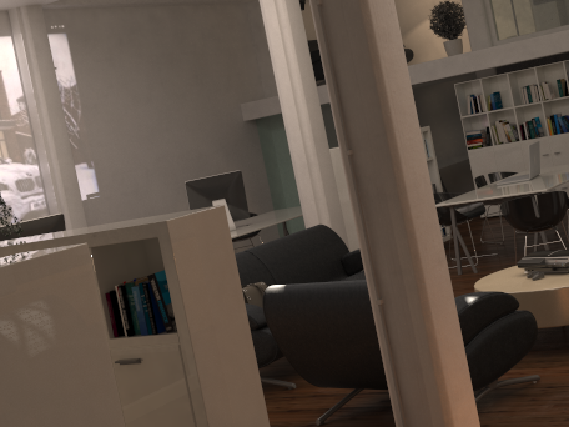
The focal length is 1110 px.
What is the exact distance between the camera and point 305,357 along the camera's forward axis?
332 inches

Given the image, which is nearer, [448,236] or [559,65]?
[448,236]

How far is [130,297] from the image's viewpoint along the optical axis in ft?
21.5

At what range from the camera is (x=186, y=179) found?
20.4 meters

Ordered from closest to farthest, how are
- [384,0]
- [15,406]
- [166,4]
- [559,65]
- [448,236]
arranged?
[15,406], [384,0], [448,236], [559,65], [166,4]

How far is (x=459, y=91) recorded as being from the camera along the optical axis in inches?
781

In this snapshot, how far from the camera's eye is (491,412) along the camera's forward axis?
26.3ft

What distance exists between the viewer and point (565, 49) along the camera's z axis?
18.0m

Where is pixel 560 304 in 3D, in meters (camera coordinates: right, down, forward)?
(2.27, 0.74, 9.08)

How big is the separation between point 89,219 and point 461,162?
9778 mm

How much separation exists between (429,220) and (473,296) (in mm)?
1381

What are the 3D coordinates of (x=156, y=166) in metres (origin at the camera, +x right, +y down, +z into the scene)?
(-2.27, -0.84, 19.74)

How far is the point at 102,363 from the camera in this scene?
18.8ft

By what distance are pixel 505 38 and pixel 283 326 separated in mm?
12651

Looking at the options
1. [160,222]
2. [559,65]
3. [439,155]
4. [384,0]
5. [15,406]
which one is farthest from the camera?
[439,155]

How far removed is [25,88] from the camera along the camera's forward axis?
1736 cm

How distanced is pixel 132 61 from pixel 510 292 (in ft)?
38.4

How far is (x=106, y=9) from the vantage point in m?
19.2

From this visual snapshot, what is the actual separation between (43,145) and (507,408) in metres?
11.1

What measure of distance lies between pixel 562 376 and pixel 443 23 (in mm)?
13145

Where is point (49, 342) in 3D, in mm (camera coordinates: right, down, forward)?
(-1140, 623, 5449)

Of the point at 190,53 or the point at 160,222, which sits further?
the point at 190,53

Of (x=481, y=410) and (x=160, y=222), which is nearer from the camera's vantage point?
(x=160, y=222)
